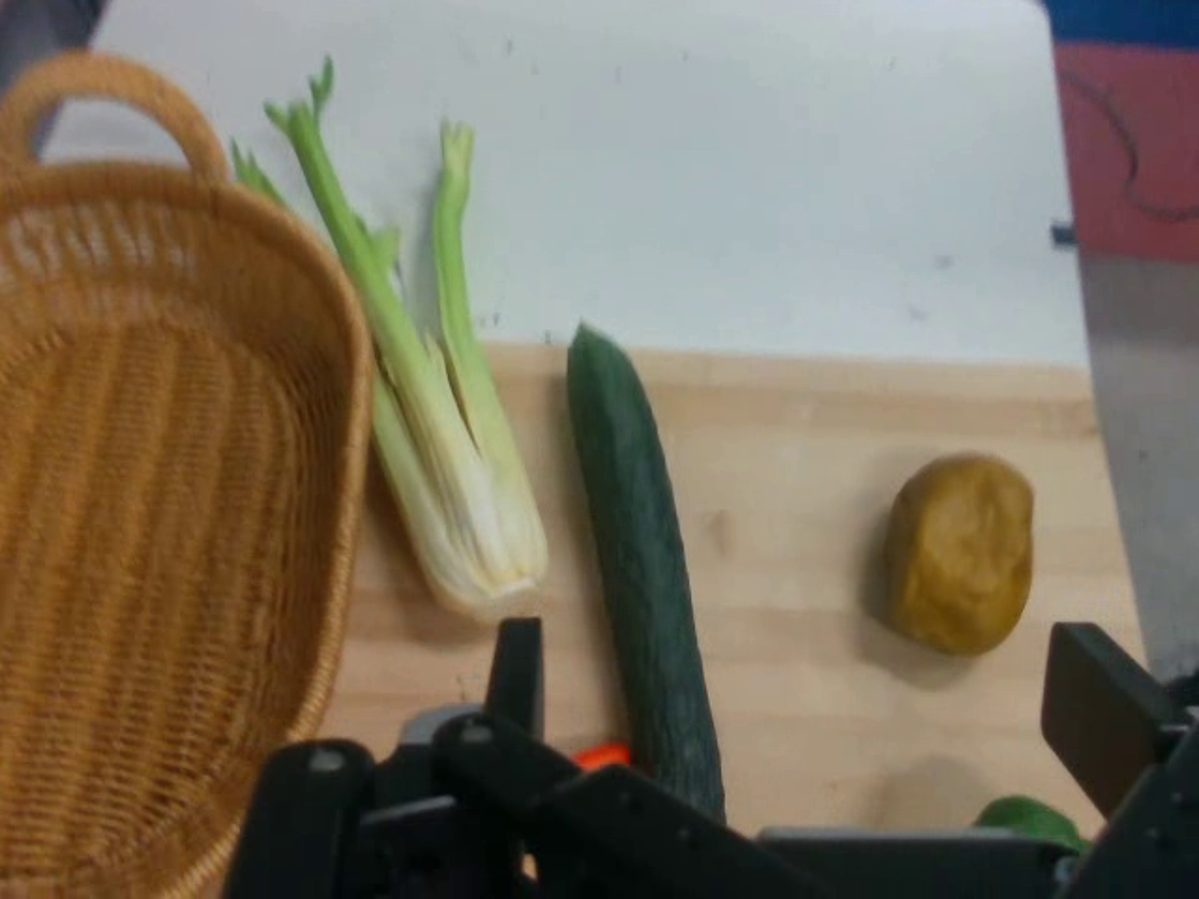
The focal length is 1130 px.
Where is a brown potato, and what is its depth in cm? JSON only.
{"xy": [960, 532], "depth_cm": 47.4}
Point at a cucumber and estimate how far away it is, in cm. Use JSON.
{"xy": [630, 501], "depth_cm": 49.1}
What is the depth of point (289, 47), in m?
0.666
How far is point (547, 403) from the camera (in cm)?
56.1
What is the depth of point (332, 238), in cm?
56.9
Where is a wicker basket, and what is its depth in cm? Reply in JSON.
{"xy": [184, 347], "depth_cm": 56.0}
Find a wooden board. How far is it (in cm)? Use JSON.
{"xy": [851, 725], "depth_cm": 48.8}
